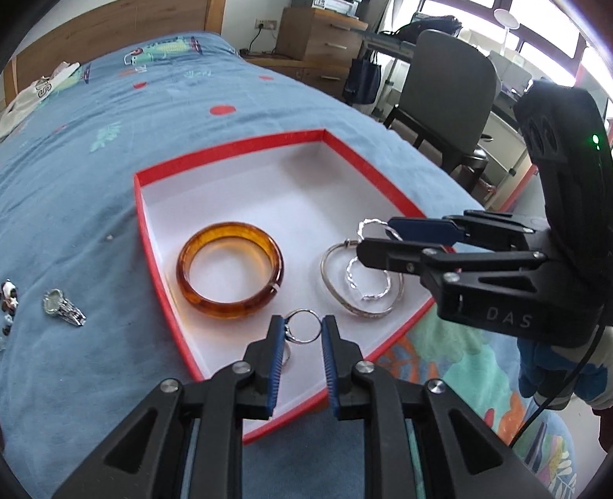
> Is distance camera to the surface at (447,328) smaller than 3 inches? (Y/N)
N
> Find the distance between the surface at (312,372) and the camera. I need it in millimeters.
136 millimeters
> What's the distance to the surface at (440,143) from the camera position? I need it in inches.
30.5 inches
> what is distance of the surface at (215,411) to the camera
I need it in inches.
2.0 inches
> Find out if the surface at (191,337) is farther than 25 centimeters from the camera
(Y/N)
N
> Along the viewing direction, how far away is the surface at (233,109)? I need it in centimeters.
33.2 centimeters
